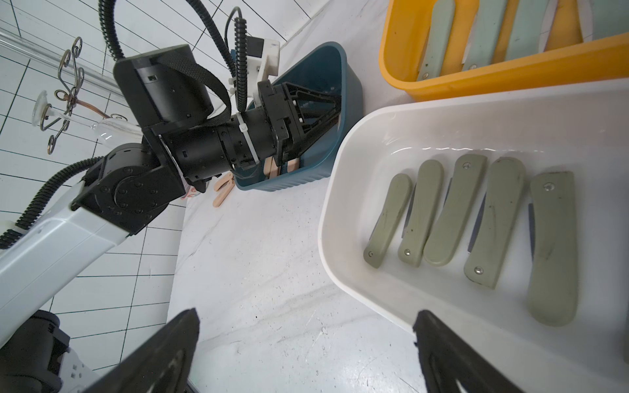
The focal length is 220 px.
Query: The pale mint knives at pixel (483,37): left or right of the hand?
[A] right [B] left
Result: [A]
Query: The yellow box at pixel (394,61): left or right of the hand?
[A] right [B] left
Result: [A]
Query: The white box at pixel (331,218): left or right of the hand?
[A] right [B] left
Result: [A]
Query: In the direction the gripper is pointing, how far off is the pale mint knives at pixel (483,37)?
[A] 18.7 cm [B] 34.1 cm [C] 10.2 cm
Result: [A]
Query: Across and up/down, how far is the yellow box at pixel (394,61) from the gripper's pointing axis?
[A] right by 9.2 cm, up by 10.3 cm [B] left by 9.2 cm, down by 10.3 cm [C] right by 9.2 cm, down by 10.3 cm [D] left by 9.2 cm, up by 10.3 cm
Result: [A]
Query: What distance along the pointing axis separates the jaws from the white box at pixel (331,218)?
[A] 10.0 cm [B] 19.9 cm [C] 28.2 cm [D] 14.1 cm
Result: [D]
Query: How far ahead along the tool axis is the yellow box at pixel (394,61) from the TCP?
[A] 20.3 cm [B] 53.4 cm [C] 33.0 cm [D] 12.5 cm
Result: [A]
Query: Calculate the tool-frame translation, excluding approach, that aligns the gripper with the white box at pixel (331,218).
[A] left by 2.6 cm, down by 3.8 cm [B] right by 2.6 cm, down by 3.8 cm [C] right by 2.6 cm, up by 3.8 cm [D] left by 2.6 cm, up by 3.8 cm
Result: [B]
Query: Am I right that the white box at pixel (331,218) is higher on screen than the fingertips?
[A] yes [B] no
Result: [A]
